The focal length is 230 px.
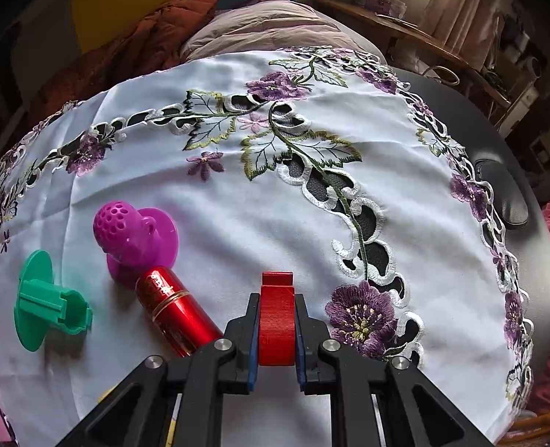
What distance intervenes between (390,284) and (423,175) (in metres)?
0.112

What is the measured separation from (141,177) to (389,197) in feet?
0.624

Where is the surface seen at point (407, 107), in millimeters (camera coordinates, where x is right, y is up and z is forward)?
(162, 147, 219)

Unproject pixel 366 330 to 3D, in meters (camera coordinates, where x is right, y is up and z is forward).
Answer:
(0.053, -0.061, 0.112)

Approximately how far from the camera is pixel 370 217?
0.147m

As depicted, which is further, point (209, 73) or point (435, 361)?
point (209, 73)

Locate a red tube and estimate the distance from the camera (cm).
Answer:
(176, 311), 9.3 cm

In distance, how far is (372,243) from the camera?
0.455 ft

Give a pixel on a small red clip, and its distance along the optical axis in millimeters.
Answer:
(277, 316), 94 millimeters

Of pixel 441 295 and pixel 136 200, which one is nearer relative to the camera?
pixel 441 295

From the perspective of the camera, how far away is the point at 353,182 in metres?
0.159

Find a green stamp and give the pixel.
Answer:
[45,307]

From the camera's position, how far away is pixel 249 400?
0.094 m

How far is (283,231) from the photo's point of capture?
139mm

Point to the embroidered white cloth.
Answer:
(239, 213)

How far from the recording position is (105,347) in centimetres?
9.8

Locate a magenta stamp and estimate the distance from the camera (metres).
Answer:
(132, 239), 0.103 metres

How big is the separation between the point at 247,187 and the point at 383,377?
134mm

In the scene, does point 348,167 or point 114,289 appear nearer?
point 114,289

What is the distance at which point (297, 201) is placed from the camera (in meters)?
0.150

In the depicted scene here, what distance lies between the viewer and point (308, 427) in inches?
3.38

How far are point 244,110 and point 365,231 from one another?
0.147 meters
